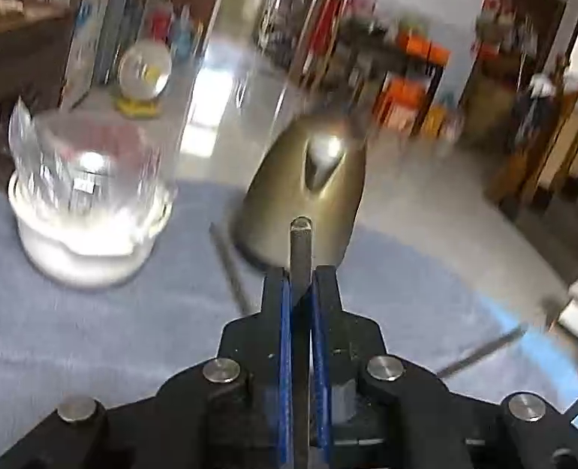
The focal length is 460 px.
I want to know how far the spot at pixel (388,166) is from the camera. Measure in centimeters. That's 312.0cm.
distance camera the spot at pixel (396,399)
Measure in centimeters. Approximately 7.9cm.
Is it the spot at pixel (576,85) or the spot at pixel (146,27) that's farther from the camera? the spot at pixel (146,27)
What's the distance between the spot at pixel (388,166) and the spot at pixel (112,452)? Measure in centimeters. I get 317.3cm.
